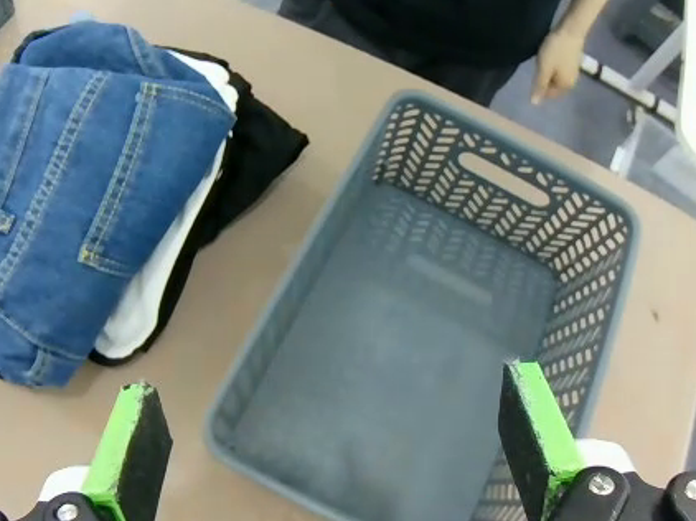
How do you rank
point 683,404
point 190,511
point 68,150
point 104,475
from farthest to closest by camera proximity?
point 683,404 > point 190,511 > point 68,150 > point 104,475

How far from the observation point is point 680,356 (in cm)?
54.1

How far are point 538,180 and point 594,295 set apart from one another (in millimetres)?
103

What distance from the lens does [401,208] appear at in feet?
1.79

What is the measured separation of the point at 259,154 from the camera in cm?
51.5

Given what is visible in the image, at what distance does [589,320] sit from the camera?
0.43 meters

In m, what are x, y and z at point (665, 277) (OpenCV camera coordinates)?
(0.334, 0.021, 0.573)

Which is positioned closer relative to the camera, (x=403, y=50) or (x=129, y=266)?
(x=129, y=266)

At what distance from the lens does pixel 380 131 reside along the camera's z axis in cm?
43.2

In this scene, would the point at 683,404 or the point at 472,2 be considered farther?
the point at 472,2

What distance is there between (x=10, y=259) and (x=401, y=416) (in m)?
0.32

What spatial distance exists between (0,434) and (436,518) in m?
0.35

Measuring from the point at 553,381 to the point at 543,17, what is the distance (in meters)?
0.47

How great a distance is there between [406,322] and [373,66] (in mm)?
278

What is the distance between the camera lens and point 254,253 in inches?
20.08

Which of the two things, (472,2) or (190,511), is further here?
(472,2)

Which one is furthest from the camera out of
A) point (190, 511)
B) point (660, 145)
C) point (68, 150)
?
point (660, 145)

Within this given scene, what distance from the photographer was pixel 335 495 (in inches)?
17.36

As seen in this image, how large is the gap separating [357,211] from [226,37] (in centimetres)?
24.4

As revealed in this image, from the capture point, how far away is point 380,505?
1.455 feet

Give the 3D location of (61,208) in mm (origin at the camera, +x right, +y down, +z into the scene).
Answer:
(-183, -32, 354)

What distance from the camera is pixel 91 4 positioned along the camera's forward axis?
587 millimetres

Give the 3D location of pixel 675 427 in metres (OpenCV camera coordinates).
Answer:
(0.317, 0.166, 0.511)
